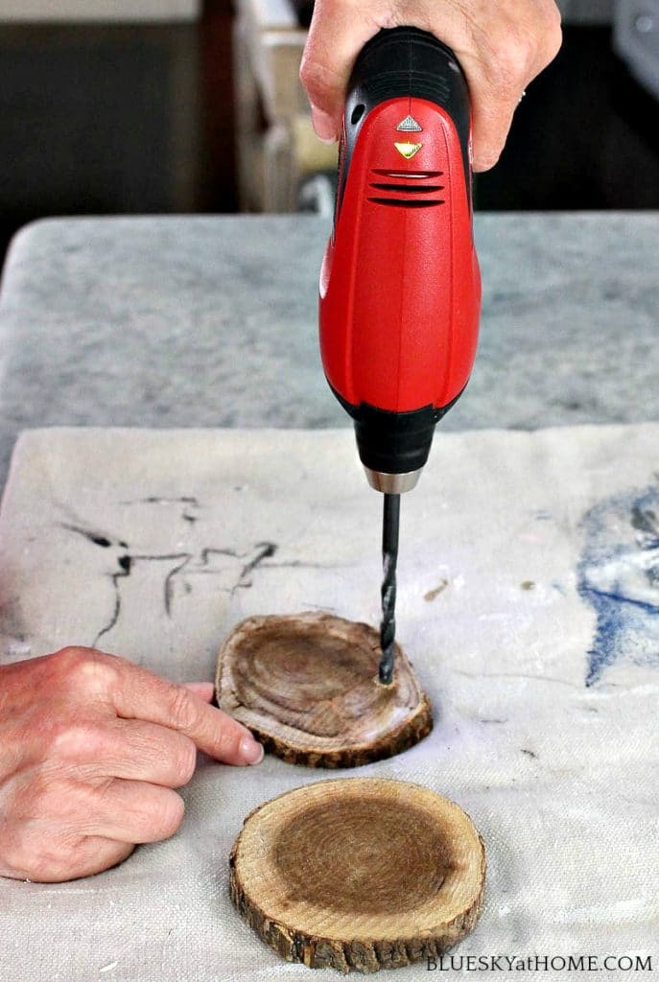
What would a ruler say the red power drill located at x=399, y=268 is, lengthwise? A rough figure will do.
24 centimetres
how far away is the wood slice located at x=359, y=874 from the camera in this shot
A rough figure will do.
67 centimetres
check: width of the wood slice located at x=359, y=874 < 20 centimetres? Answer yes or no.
yes
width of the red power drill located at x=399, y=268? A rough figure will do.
6 centimetres
